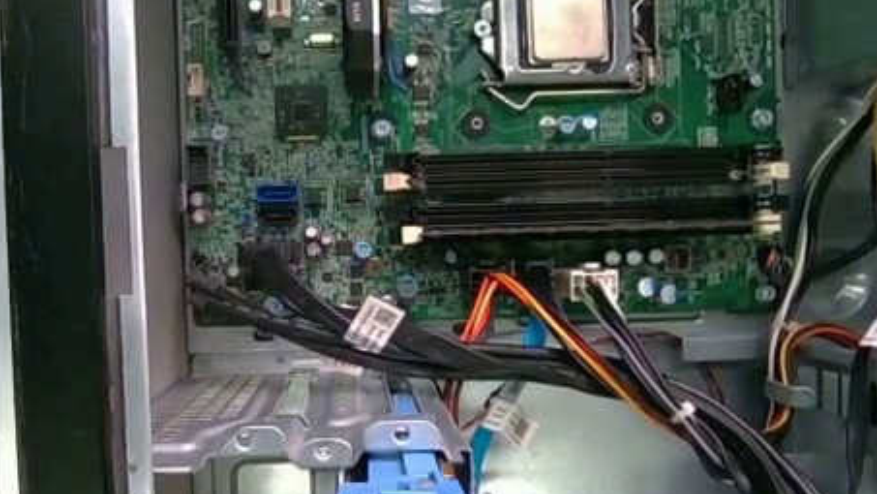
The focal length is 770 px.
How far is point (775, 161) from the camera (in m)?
0.300
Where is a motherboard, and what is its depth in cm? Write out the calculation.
Pixel: (481, 30)
Endpoints: (184, 63), (775, 63)
Size in the image = 775 - 184 = 591 px
Real size ≈ 24.4 cm
Depth = focal length · real size / size in the image = 770 · 24.4 / 591 = 31.8 cm
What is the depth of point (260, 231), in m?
0.313
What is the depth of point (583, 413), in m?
0.336
